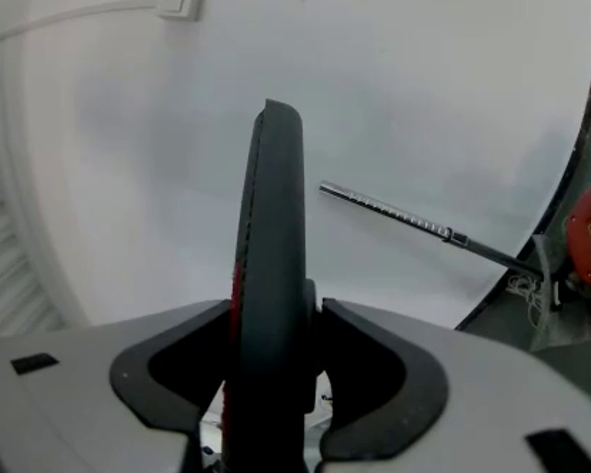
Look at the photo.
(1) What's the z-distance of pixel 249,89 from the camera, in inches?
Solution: 15.6 in
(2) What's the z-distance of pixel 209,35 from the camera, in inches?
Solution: 12.8 in
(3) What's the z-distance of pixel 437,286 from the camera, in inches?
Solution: 27.6 in
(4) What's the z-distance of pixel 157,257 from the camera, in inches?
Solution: 28.3 in
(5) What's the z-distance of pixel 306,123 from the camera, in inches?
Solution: 17.1 in
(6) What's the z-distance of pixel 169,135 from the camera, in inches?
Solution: 18.2 in
